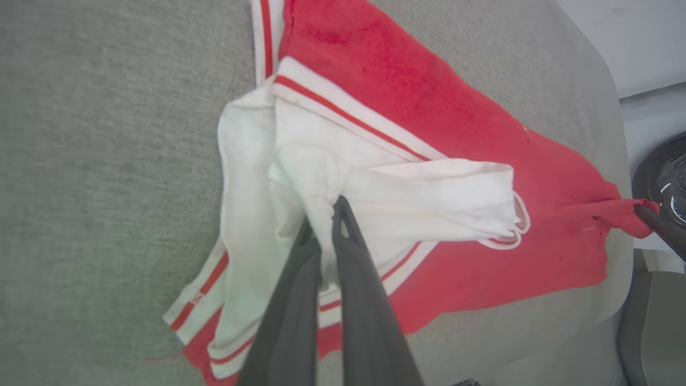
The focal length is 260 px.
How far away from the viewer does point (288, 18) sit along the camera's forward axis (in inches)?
5.27

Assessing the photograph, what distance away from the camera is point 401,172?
0.513 ft

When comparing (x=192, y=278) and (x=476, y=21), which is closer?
(x=192, y=278)

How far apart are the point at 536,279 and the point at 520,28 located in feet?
0.908

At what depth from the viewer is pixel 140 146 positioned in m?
0.110

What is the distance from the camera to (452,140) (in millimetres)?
192

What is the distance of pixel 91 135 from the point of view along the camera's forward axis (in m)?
0.102

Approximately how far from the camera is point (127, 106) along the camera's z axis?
4.29 inches

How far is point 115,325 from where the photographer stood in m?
0.102

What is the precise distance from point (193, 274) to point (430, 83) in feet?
0.587

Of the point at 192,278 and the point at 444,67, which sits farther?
the point at 444,67

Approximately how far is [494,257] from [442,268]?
6.9cm

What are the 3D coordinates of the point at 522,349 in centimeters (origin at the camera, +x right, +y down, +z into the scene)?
(19.0, 17.3, 26.5)

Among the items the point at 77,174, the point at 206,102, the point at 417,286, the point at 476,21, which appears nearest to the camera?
the point at 77,174

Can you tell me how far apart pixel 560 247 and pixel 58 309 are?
0.406 meters

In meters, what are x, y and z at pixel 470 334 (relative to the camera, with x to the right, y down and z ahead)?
(0.110, 0.127, 0.218)

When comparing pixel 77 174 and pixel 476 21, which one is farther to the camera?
pixel 476 21

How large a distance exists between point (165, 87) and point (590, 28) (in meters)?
0.911

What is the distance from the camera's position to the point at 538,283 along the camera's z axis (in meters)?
0.268

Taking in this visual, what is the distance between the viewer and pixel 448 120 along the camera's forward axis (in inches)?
7.41

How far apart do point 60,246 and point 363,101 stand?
15.2cm

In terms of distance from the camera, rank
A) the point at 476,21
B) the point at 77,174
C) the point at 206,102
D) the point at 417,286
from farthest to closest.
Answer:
the point at 476,21, the point at 417,286, the point at 206,102, the point at 77,174

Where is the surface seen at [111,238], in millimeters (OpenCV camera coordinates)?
(-93, 22, 104)
